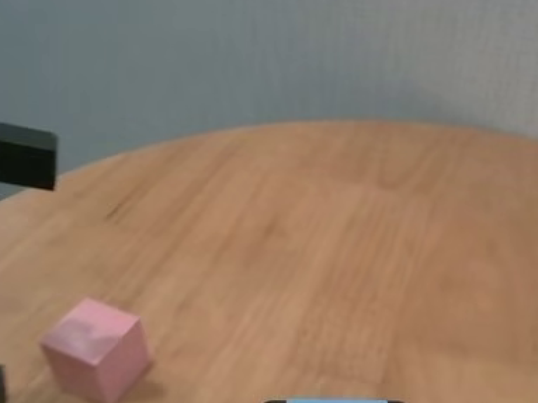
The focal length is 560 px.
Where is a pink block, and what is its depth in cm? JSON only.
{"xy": [96, 348], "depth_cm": 22.7}
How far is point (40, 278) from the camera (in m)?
0.31
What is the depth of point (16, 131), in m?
0.16
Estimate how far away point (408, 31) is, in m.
0.44
